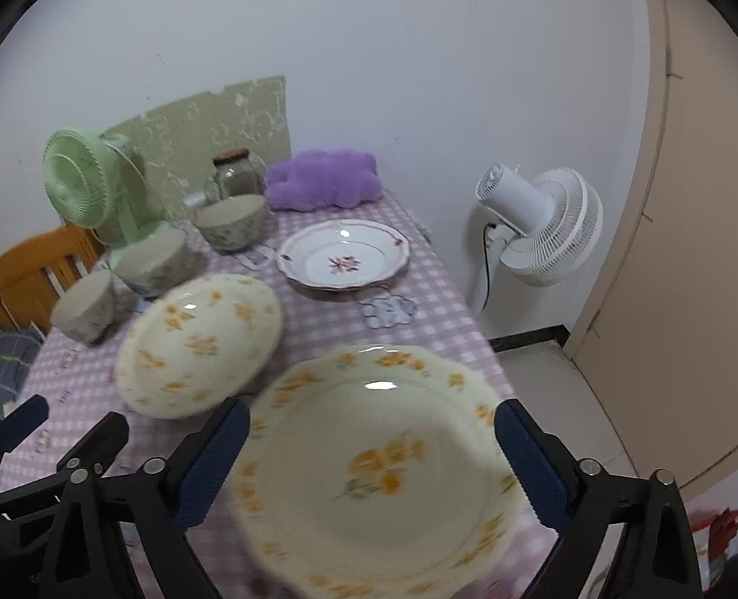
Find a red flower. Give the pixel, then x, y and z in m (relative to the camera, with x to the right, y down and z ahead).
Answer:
(344,260), at (-0.033, -0.053, 0.422)

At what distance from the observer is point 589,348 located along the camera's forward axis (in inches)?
39.93

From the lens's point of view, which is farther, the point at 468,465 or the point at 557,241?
the point at 557,241

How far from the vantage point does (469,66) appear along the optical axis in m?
0.51

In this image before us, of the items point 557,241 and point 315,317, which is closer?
point 315,317

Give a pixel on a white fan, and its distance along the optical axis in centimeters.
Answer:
[544, 223], 54.3 centimeters

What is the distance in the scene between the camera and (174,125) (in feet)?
1.55

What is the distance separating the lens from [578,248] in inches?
18.70

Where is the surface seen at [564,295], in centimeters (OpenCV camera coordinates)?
(79.0, -2.5, 106.3)

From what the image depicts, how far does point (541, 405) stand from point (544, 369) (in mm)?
188

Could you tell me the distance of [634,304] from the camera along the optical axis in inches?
30.31

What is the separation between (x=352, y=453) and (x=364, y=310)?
0.560 ft

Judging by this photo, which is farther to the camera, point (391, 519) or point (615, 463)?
point (615, 463)

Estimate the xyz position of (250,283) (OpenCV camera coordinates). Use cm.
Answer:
(-13.9, -2.0, 34.4)

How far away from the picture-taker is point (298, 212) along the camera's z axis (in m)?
0.57

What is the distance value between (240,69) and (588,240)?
2.459 ft

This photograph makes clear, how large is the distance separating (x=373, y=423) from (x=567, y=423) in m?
1.07

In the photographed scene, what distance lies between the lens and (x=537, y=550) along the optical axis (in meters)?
0.14

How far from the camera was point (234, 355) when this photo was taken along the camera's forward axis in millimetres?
291
